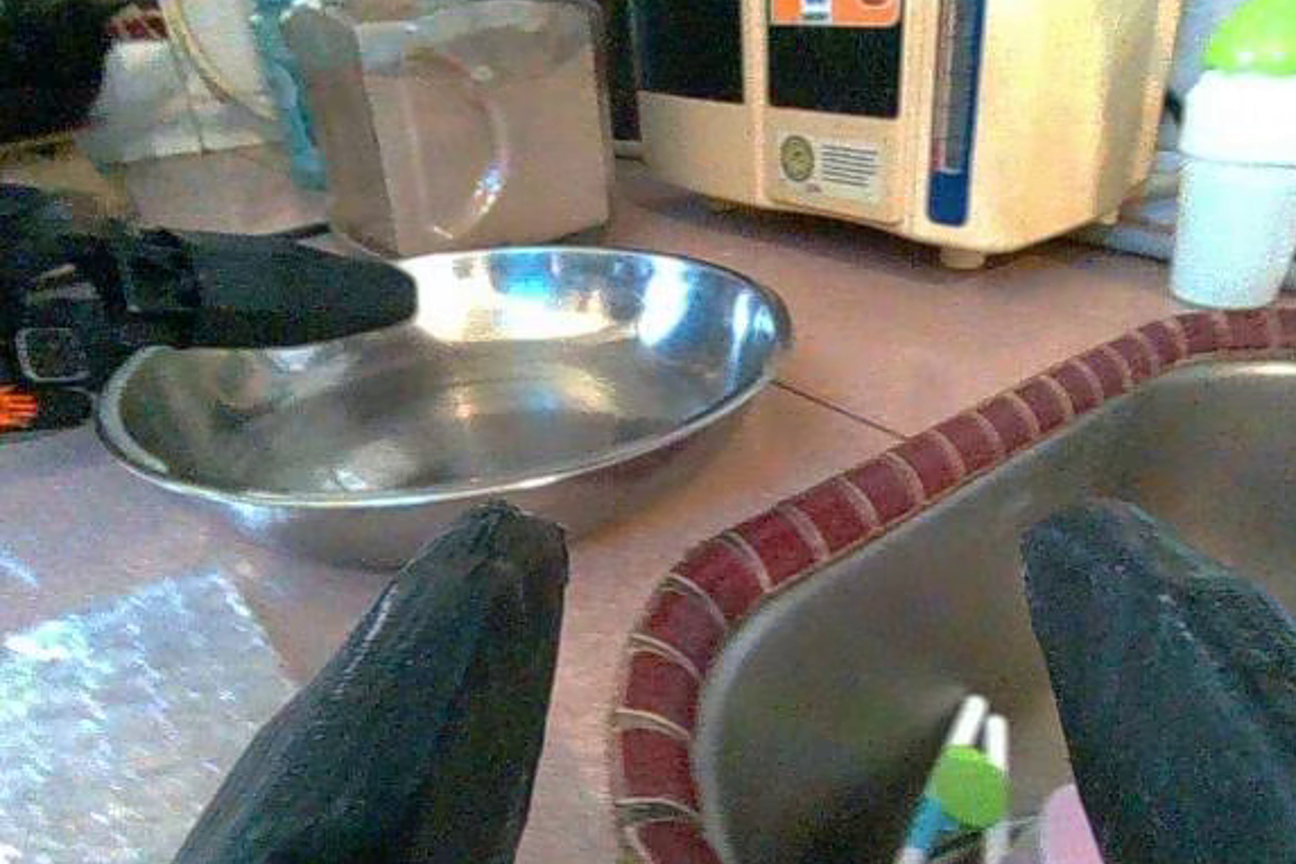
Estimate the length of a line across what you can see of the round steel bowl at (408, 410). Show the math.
True span: about 15.4 cm
Edges: (123, 460), (785, 346)
Apparent span = sqrt((785 - 123)^2 + (460 - 346)^2) = 672 px
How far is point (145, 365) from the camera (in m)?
0.224
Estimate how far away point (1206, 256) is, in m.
0.337
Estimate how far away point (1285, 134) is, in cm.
30.5
